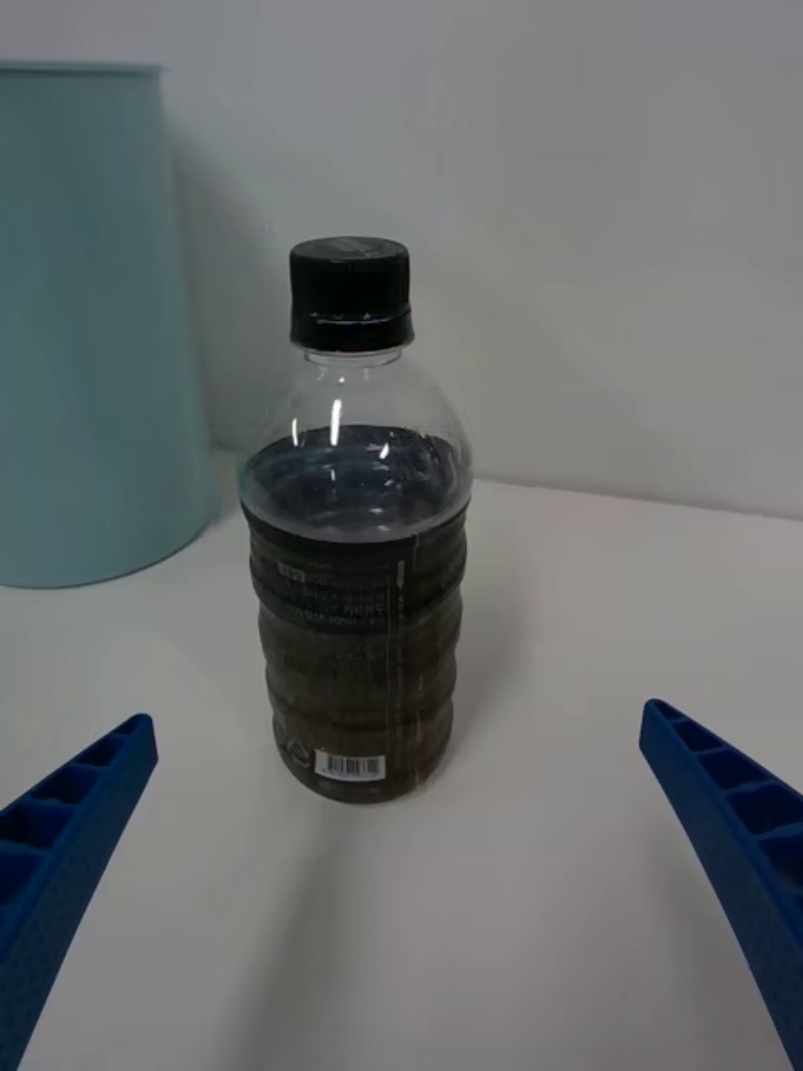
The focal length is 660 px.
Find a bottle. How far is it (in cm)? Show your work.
Position in the image: (352, 553)
Endpoints: (246, 520), (465, 520)
Size in the image = 465 − 246 = 219 px
Physical size ≈ 6.0 cm
Depth = focal length × physical size / size in the image = 660 × 6.0 / 219 = 18.1 cm
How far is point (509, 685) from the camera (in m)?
0.282
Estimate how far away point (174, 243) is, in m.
0.314
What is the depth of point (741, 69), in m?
0.284
